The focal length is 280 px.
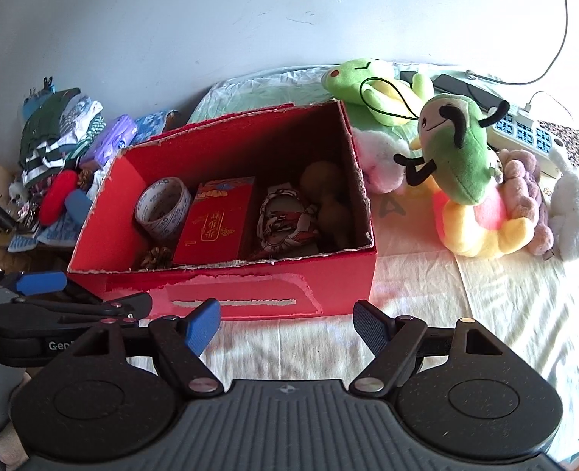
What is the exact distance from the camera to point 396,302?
0.923ft

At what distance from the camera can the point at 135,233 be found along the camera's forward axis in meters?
0.349

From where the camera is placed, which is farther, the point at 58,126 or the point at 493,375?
the point at 58,126

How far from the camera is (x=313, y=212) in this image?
1.078 feet

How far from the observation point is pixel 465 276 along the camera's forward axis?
277mm

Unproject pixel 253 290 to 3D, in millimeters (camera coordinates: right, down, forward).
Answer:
(-29, 45, 224)

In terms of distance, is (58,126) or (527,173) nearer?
(527,173)

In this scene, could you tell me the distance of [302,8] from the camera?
0.477m

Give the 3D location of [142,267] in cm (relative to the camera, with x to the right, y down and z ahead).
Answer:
(-18.2, 4.0, 31.5)

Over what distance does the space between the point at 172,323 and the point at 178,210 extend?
27.4 centimetres

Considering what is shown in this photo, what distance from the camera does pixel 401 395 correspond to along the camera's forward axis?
0.169 feet

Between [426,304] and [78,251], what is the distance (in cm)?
37.8

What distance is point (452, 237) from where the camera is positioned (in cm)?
25.0

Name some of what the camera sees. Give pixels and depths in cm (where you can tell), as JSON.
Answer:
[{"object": "tape roll", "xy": [163, 208]}, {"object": "brown gourd", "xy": [327, 200], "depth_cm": 32.4}, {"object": "patterned pouch", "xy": [288, 221], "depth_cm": 31.1}, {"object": "pine cone", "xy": [156, 258], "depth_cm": 31.5}, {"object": "red envelope packet", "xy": [216, 223], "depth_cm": 32.4}, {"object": "red cardboard box", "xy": [273, 295], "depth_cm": 23.4}]

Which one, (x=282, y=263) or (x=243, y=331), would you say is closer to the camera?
(x=282, y=263)

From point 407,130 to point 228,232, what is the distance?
0.335m

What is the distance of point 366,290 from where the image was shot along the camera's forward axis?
0.764ft

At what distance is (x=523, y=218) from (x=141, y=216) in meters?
0.477
